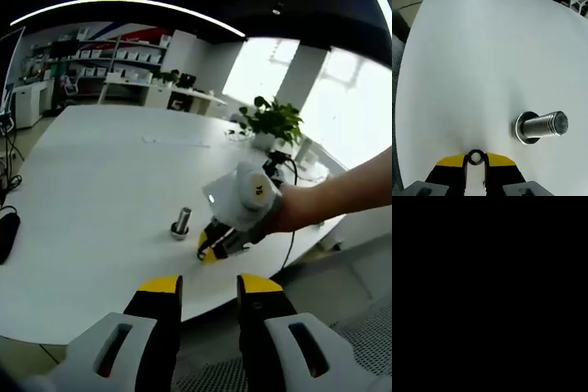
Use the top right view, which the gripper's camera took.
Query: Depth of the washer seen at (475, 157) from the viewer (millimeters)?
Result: 120 millimeters
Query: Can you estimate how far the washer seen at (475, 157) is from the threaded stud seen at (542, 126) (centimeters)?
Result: 7.8 centimeters
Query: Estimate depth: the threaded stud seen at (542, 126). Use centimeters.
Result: 8.8 centimeters
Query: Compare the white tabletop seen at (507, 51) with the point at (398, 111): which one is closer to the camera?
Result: The point at (398, 111)
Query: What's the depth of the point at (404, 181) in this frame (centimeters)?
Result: 9.2 centimeters
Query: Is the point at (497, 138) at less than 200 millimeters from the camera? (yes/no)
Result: Yes
